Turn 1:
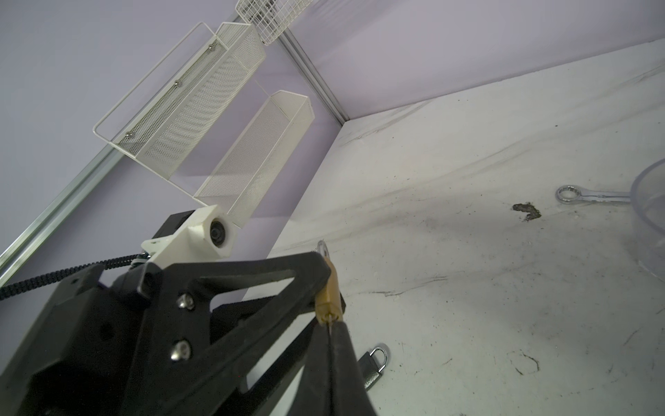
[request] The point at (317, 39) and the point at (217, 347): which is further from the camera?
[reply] the point at (317, 39)
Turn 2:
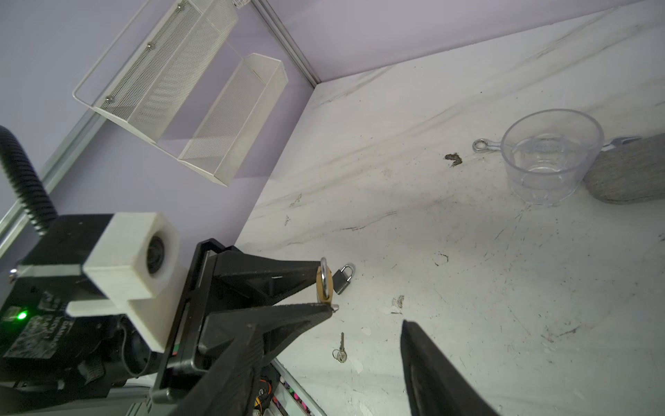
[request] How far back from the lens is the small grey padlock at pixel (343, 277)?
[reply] approx. 42.4cm
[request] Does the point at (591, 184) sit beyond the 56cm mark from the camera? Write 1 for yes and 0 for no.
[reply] 0
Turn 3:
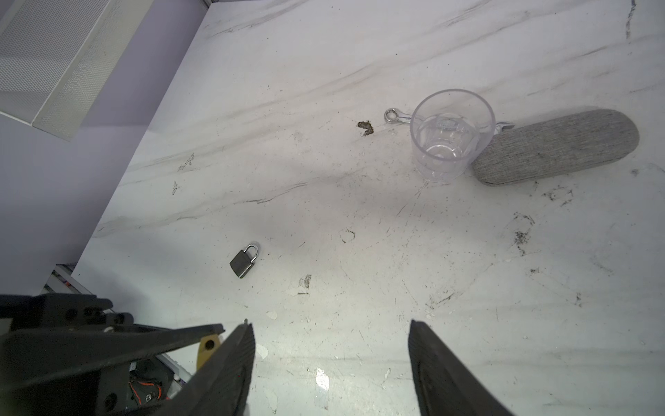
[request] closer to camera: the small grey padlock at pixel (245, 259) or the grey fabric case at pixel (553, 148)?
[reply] the grey fabric case
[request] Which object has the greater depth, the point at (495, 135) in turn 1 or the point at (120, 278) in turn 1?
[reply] the point at (495, 135) in turn 1
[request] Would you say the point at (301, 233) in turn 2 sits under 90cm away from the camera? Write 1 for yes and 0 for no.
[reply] 1
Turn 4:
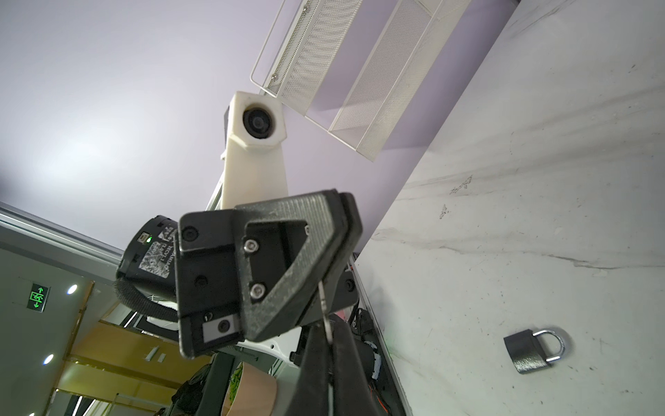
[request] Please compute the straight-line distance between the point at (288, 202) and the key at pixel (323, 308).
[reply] approx. 4.2cm
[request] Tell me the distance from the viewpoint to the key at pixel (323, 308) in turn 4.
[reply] approx. 9.2cm
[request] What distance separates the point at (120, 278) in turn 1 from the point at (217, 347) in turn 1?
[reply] approx. 5.9cm
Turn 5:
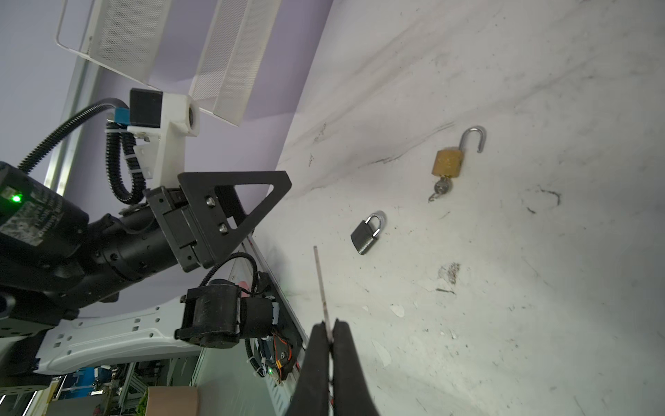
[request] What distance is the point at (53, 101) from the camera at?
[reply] approx. 42.3cm
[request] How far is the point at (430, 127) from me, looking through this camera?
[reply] approx. 27.1cm
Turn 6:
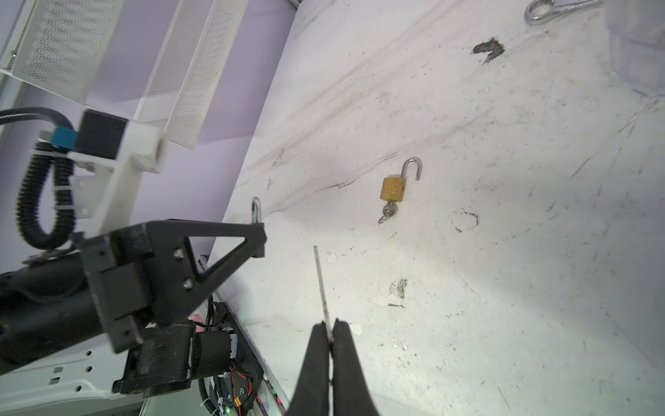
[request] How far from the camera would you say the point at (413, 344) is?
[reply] approx. 21.4cm
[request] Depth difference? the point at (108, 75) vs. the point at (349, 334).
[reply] approx. 36.6cm
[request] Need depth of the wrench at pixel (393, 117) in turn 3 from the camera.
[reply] approx. 37.4cm
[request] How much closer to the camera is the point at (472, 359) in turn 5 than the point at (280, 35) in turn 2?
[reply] 54.8cm
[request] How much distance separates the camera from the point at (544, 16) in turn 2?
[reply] approx. 42.7cm
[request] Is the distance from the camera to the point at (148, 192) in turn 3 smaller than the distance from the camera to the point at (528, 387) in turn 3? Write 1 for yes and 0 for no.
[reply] 0
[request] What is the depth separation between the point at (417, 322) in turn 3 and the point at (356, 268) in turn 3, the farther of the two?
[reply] approx. 23.7cm
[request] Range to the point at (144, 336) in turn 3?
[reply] approx. 10.7cm
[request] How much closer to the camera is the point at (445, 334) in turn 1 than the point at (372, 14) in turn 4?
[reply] 21.7cm
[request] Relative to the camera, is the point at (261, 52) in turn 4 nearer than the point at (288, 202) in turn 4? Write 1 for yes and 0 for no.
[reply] 0
